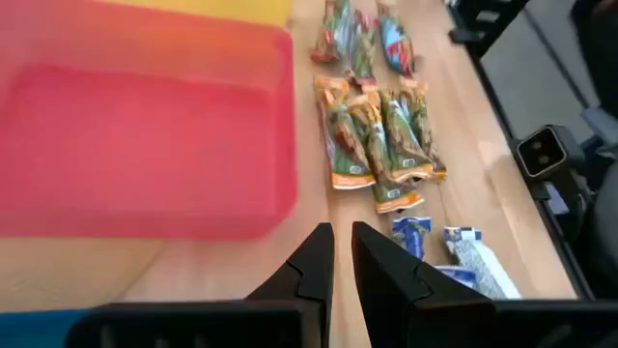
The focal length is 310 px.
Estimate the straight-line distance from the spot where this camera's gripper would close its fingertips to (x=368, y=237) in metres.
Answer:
0.020

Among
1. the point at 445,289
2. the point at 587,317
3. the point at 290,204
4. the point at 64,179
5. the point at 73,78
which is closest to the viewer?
the point at 587,317

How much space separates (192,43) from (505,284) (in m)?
0.345

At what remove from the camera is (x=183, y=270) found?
232mm

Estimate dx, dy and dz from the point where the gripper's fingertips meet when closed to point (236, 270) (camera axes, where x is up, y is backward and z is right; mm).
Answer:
(-53, -131, -68)

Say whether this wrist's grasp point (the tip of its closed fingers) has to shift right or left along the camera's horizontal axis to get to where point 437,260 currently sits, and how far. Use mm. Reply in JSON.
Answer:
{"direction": "right", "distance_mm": 104}

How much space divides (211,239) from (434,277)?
209mm

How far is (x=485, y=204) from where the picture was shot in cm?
32.3

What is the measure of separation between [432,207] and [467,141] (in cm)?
11.0

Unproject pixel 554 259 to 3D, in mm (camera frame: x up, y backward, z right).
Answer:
(-82, -307, 242)

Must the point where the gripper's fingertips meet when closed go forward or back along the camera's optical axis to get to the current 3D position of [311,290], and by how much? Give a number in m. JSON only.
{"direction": "back", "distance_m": 0.049}

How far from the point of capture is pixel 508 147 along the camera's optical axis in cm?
37.2

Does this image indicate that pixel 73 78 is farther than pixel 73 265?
Yes

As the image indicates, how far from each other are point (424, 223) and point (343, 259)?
84 millimetres

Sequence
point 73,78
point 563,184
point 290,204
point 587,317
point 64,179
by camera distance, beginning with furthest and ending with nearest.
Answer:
point 563,184 → point 73,78 → point 64,179 → point 290,204 → point 587,317

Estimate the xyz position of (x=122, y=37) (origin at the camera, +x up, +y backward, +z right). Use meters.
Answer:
(0.124, -0.275, -0.168)

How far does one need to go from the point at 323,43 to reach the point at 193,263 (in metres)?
0.282

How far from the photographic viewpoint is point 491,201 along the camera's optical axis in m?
0.327

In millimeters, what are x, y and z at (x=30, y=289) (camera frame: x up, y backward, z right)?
(-75, -206, -187)

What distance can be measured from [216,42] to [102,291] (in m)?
0.225

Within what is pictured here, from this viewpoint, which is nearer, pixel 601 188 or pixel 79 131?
pixel 79 131

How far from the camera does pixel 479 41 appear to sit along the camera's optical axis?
0.468 meters

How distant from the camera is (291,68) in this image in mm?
267

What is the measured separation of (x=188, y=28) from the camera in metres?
0.275

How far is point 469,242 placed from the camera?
28.6 centimetres

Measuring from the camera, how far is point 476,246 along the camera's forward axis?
0.281m
